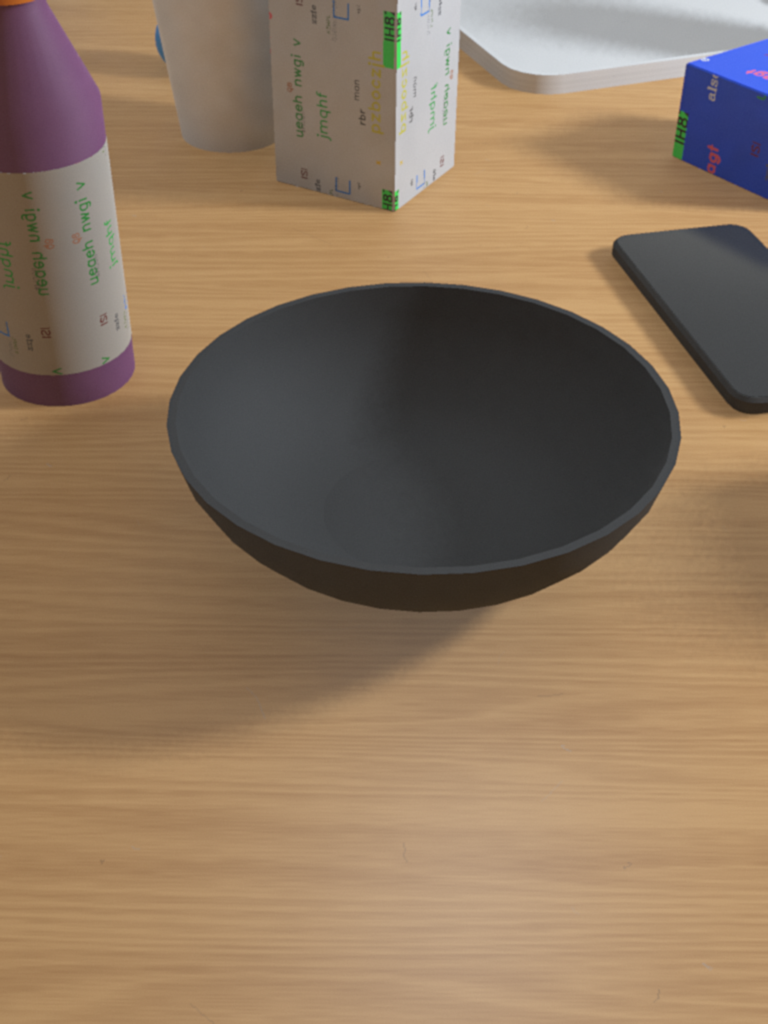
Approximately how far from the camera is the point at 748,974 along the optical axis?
337 millimetres

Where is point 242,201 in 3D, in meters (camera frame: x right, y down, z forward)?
(-0.073, -0.160, 0.683)

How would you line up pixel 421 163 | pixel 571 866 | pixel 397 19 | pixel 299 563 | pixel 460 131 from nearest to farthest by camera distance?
pixel 571 866 → pixel 299 563 → pixel 397 19 → pixel 421 163 → pixel 460 131

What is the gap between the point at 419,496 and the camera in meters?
0.484

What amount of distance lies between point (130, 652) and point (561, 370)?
0.638ft

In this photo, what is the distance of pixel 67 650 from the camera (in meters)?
0.426

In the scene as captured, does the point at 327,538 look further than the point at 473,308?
No

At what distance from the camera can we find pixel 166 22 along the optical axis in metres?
0.690

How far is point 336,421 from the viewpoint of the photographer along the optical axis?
0.509m

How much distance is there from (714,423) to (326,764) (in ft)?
0.760

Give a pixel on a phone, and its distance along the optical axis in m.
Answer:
(709, 301), 0.589 m

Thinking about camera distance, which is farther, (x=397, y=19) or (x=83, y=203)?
(x=397, y=19)

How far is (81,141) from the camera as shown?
0.477m

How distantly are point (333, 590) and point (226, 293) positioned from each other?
248mm

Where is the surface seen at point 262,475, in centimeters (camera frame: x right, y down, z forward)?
(-4.4, -1.3, 48.0)

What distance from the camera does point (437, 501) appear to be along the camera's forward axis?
482 millimetres

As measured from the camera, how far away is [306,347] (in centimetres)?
50.9

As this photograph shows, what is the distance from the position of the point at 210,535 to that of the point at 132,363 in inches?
4.54
